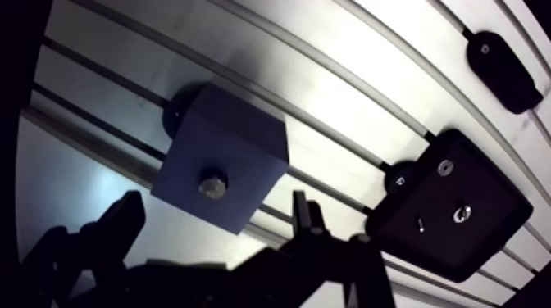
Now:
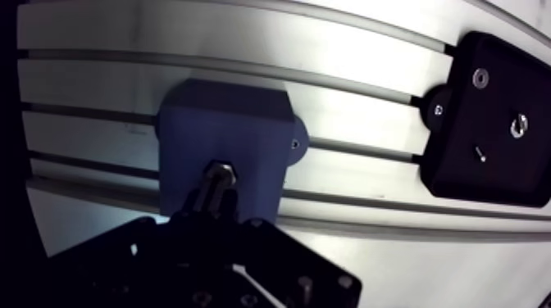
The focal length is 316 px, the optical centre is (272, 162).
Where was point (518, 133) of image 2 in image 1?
[459, 219]
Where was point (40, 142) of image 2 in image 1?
[48, 80]
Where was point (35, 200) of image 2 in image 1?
[24, 129]
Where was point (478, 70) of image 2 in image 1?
[446, 160]
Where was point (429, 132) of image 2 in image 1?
[386, 194]
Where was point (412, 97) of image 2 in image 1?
[383, 163]
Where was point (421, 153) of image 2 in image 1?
[372, 207]
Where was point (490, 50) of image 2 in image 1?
[463, 148]
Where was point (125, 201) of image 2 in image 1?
[110, 161]
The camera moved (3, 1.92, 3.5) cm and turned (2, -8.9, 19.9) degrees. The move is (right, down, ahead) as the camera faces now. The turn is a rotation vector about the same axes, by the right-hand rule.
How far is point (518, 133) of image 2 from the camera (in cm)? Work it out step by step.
In image 1: (459, 219)
Lens distortion: too large to triangulate
Estimated depth ≈ 23.7 cm
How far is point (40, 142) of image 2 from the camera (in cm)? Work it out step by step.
In image 1: (48, 80)
Lens distortion: too large to triangulate
Estimated depth ≈ 23.9 cm
